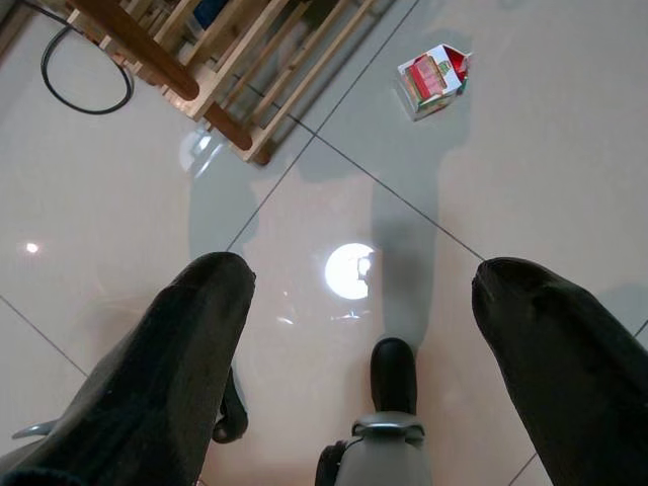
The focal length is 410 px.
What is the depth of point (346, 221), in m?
0.675
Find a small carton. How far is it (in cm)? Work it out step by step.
Location: (430, 80)
Opposite edges: (423, 53), (449, 102)
Span in pixels = √((449 − 423)² + (102 − 53)²) = 55 px
Actual span ≈ 8.4 cm
Distance from the camera = focal length × actual span / span in pixels = 410 × 8.4 / 55 = 62.6 cm
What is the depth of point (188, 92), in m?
0.410
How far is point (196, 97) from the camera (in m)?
0.424
